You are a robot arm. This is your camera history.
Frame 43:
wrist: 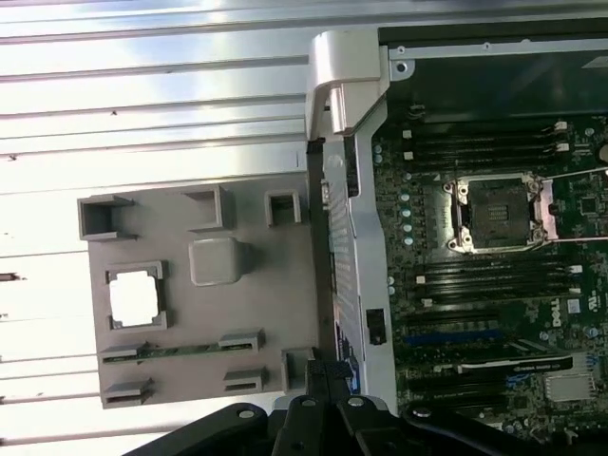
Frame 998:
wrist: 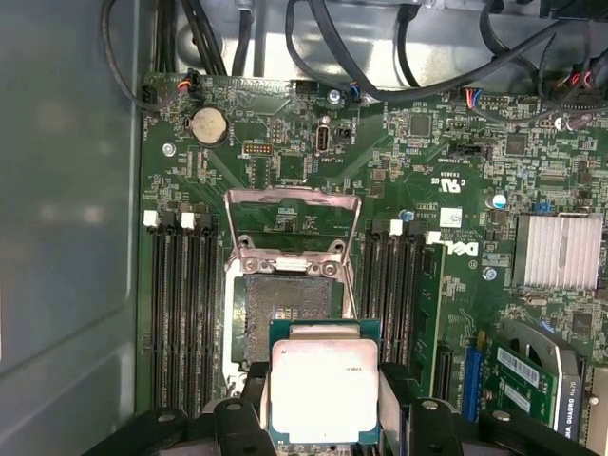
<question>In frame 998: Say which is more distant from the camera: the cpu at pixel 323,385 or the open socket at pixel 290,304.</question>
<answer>open socket</answer>
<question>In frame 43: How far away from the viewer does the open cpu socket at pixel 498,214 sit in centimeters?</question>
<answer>36.0</answer>
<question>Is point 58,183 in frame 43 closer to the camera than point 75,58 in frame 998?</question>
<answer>no</answer>
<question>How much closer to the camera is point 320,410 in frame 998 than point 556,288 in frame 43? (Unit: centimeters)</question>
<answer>20.9</answer>
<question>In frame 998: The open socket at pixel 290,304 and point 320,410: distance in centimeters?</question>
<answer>8.2</answer>
